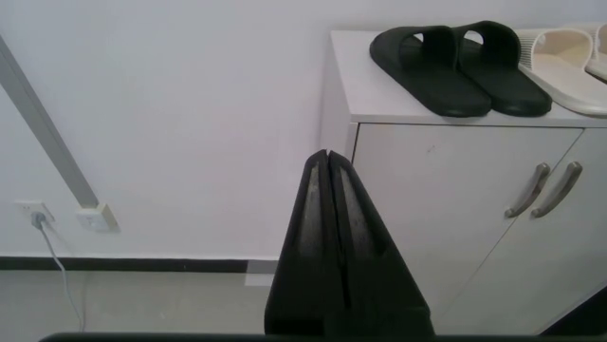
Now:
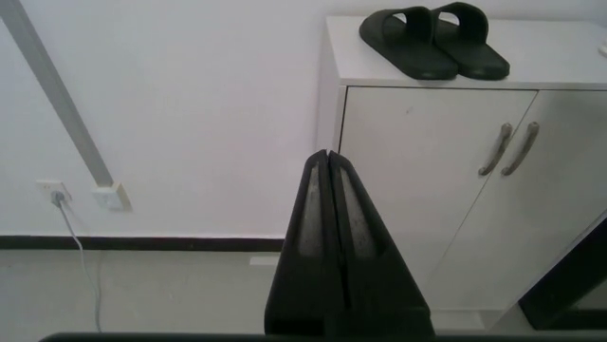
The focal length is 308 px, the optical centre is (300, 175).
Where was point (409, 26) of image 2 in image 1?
[427, 45]
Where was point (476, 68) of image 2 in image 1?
[512, 104]
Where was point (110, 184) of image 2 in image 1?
[95, 205]
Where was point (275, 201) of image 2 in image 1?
[273, 224]
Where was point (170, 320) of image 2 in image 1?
out of view
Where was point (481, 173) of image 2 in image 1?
[508, 215]
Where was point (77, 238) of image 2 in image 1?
[58, 259]
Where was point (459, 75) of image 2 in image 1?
[492, 111]
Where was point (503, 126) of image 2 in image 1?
[538, 167]
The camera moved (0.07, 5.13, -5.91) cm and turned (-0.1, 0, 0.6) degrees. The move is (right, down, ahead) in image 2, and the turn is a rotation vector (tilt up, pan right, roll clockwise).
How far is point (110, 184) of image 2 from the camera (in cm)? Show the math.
Match in image 1: (95, 205)
Lens distortion: small
With the camera's turn undone = (95, 205) rotated by (0.1, 0, -0.6) degrees = (95, 207)
Disparity in y = 207 - 184 = 23 px
Pixels from centre = 207 - 175 = 32 px
Depth = (focal length * move down - pixels from centre * move ahead) / disparity = (308 * 5.13 - 32 * (-5.91)) / 23 = (1580.04 - (-189.12)) / 23 = 1769.16 / 23 = 76.9 cm
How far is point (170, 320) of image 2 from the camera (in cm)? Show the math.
Match in image 1: out of view, so can't triangulate
Estimated depth ≈ 83.3 cm
